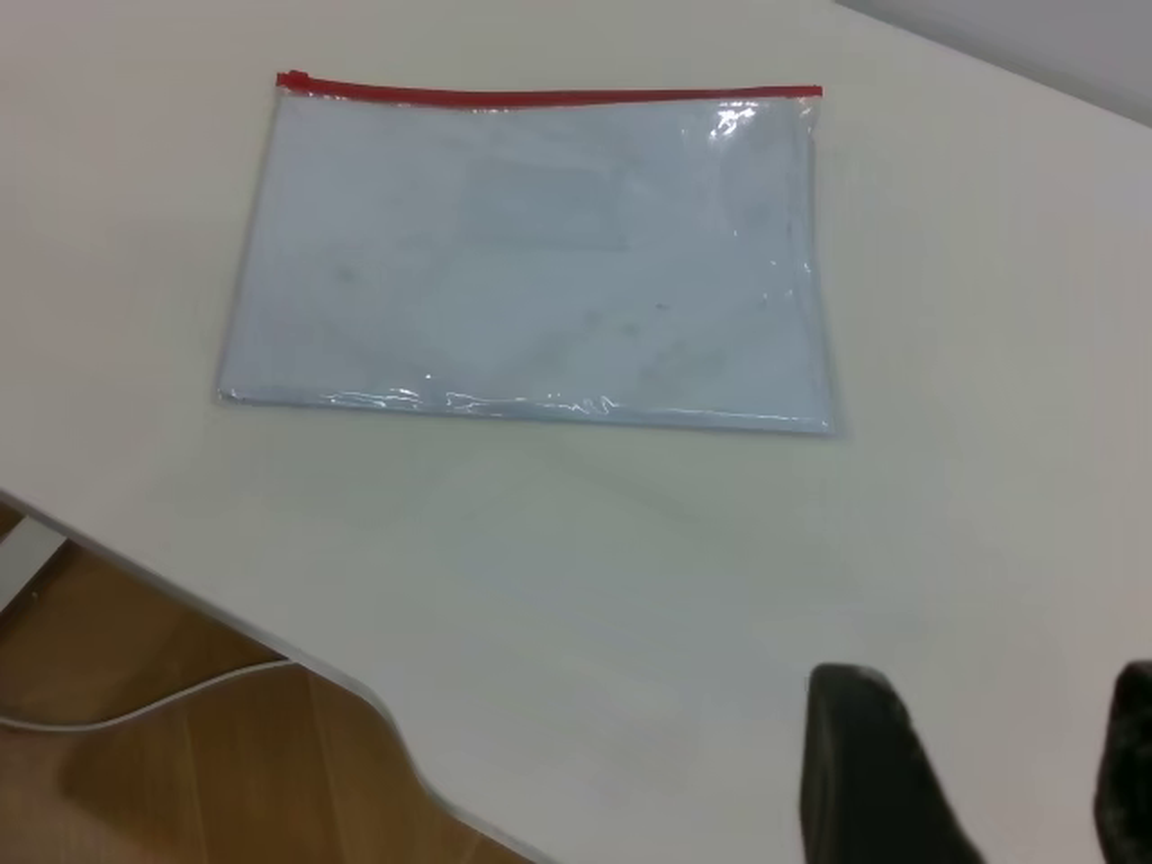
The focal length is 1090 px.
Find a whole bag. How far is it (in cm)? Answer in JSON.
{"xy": [540, 254], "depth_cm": 61.3}
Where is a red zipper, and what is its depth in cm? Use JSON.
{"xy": [540, 96], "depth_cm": 67.8}
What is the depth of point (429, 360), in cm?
57.0
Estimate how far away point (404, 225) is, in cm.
61.7
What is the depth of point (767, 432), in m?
0.563
